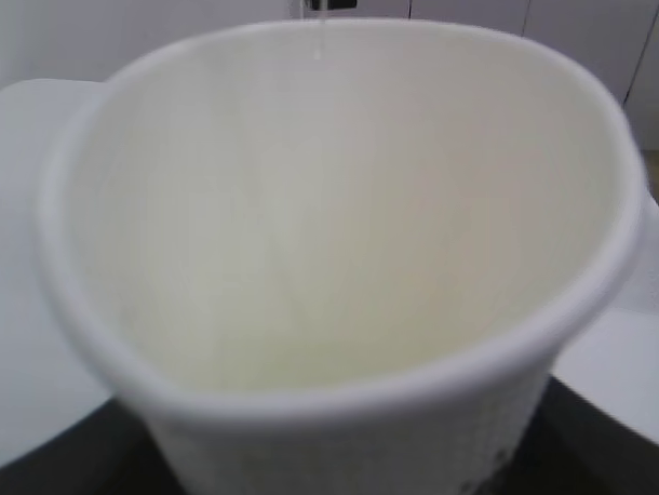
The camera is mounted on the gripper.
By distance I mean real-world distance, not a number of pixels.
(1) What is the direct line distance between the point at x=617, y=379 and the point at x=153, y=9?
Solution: 53.3 cm
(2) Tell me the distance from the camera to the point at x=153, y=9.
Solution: 54.9 cm
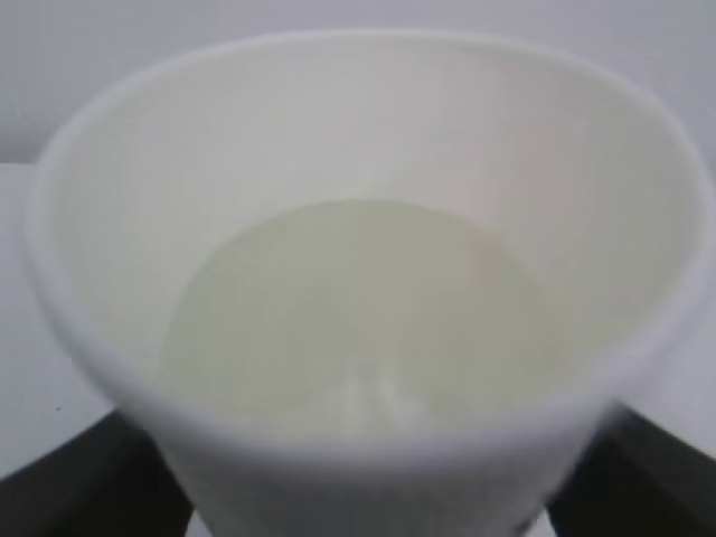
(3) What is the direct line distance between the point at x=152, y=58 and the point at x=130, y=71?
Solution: 1.5 cm
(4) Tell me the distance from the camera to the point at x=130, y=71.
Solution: 28.8 cm
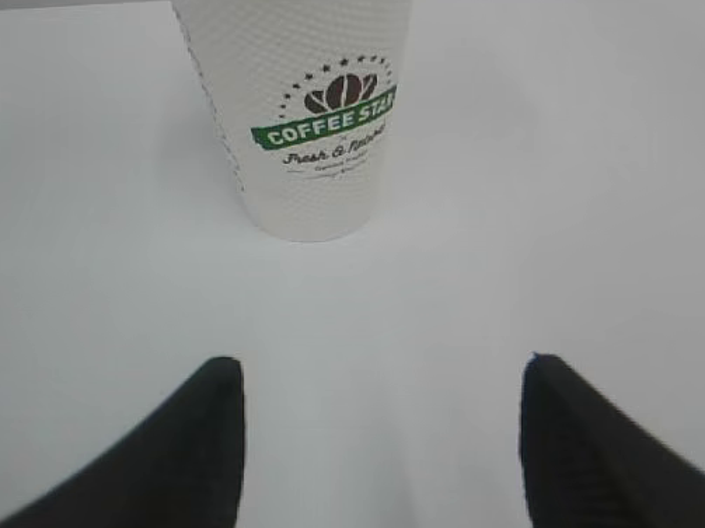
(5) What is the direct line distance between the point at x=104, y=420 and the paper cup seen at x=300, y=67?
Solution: 12.6 cm
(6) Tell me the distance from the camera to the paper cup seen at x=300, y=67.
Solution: 20.5 cm
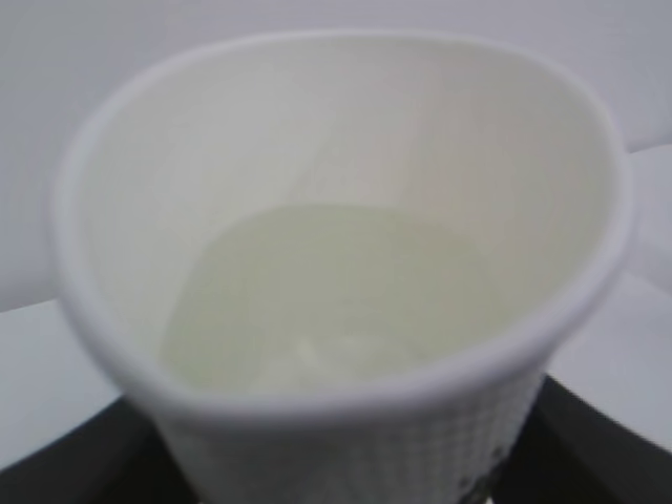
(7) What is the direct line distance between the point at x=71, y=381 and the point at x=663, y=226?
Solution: 41.4 cm
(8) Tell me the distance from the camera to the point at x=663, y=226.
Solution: 40.2 cm
